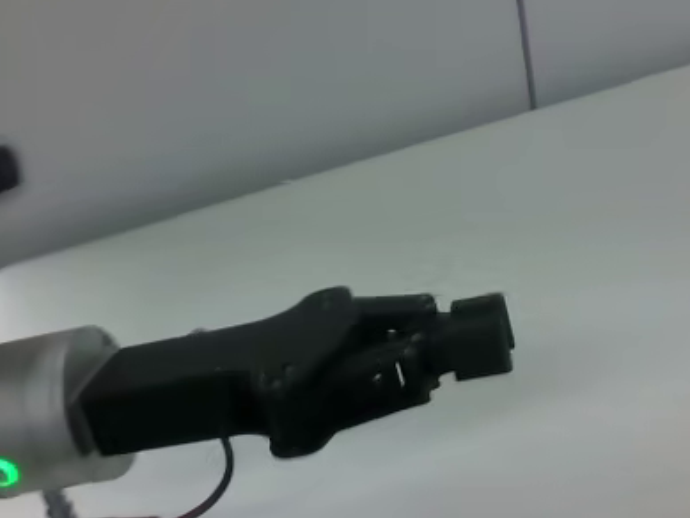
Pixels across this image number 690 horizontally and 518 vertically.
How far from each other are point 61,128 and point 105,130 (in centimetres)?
2.8

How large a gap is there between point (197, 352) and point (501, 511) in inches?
6.54

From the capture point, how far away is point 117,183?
0.725 meters

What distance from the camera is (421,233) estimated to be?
62.1 centimetres

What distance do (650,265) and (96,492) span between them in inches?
11.67

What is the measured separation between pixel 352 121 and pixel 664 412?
0.329 m

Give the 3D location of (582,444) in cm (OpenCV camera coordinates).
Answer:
(10.2, 8.0, 46.6)

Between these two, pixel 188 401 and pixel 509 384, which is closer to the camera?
pixel 188 401

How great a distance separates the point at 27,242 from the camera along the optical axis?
73.5 centimetres

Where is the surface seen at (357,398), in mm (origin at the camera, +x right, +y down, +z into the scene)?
(4, 45, 347)

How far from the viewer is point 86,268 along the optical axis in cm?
67.5

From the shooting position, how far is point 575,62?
28.69 inches

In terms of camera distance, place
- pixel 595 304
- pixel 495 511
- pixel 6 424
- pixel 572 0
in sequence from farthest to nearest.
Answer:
pixel 572 0 → pixel 595 304 → pixel 495 511 → pixel 6 424

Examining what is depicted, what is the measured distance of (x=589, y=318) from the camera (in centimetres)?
52.9

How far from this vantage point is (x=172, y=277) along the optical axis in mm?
645

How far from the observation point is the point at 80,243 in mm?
730

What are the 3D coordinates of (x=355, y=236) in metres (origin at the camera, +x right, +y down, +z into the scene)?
(0.006, -0.013, 0.634)

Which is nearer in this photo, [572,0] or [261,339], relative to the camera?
[261,339]

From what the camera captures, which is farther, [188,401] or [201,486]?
[201,486]

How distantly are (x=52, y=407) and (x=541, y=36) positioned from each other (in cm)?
47.7

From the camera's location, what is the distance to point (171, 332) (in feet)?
1.969

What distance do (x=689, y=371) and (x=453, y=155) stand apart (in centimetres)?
24.2

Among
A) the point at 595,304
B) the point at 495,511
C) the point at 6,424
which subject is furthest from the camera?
the point at 595,304
